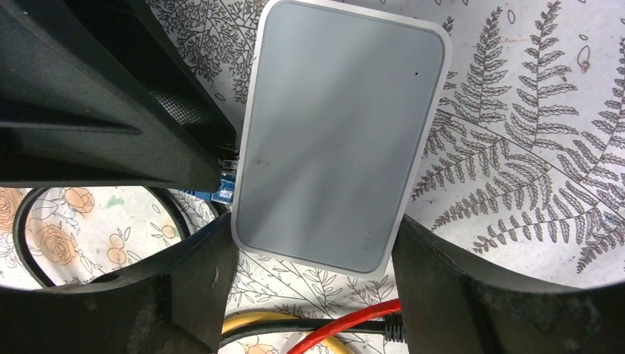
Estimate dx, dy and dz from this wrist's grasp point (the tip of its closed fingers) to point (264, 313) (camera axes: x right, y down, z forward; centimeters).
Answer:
(-2.8, 5.6, 2.9)

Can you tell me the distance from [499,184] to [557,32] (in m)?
0.062

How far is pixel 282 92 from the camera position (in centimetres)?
11.9

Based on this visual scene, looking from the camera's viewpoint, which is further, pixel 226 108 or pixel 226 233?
pixel 226 108

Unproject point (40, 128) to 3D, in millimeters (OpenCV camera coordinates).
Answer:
(-85, -16, 98)

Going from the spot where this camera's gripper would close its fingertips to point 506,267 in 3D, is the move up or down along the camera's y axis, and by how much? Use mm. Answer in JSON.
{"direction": "down", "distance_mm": 22}

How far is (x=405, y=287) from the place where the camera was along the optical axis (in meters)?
0.123

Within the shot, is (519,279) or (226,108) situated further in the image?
(226,108)

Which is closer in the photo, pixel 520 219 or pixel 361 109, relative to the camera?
pixel 361 109

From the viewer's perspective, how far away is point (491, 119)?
0.437 feet

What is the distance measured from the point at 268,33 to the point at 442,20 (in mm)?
70

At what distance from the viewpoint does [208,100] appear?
5.44 inches

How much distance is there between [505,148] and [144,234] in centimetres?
19.0

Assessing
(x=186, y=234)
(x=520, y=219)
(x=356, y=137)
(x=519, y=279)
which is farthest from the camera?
(x=186, y=234)

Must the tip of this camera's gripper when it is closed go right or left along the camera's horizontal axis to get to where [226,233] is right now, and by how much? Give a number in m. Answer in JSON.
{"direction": "left", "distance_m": 0.035}

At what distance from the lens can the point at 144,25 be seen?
0.120 meters

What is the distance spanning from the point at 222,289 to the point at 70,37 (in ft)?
0.311

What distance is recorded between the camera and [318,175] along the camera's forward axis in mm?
126

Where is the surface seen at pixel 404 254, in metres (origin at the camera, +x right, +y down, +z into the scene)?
(0.034, 0.029, 0.124)

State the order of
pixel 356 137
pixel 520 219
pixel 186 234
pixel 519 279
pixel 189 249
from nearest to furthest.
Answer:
pixel 519 279 < pixel 189 249 < pixel 356 137 < pixel 520 219 < pixel 186 234

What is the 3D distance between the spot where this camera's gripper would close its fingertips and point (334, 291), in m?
0.046

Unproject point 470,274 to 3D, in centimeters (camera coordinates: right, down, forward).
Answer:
(3.7, 2.3, 7.6)

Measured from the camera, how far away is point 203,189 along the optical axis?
0.420 feet

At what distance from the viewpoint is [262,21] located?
113 mm

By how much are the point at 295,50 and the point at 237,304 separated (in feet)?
0.464

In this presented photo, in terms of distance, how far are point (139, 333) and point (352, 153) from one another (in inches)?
3.44

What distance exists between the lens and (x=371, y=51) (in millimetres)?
112
